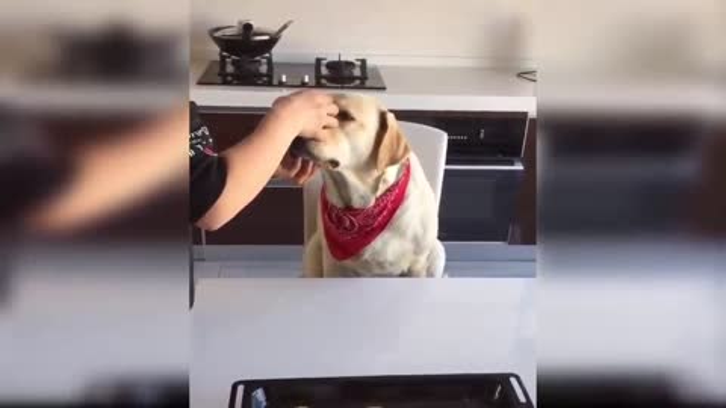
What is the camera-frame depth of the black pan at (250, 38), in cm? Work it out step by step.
Edges: (208, 31), (286, 29)
Physical size across the line of sight ≈ 19.7 cm
Size in pixels = √((286 − 208)² + (31 − 29)²) = 78 px
Focal length ≈ 770 px
Depth = focal length × physical size / size in pixels = 770 × 19.7 / 78 = 194.5 cm
